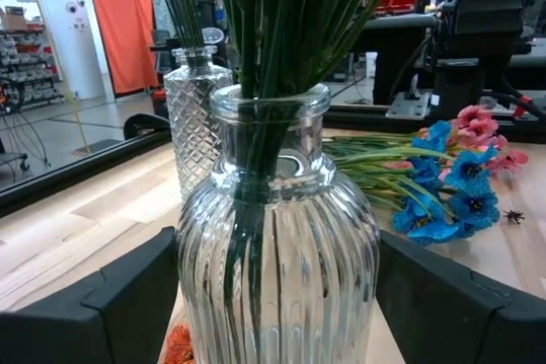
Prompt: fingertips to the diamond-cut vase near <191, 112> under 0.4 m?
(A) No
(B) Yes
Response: B

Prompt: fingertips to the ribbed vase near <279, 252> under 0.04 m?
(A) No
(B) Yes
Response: B

